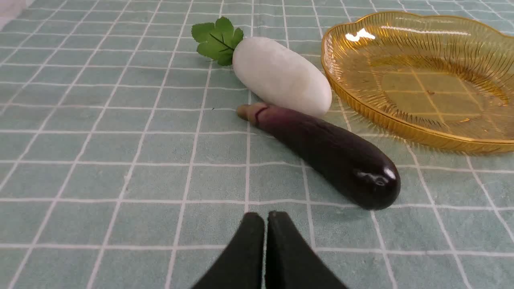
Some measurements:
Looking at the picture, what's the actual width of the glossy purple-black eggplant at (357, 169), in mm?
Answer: around 37 millimeters
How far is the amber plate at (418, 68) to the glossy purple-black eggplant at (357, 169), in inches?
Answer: around 8.9 inches
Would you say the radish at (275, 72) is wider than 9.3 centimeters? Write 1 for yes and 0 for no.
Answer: 0
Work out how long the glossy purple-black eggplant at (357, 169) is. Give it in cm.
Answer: around 12.9 centimeters
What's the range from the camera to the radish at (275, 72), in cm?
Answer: around 32.9 centimeters
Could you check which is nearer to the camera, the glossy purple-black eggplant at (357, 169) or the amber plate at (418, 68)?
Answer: the glossy purple-black eggplant
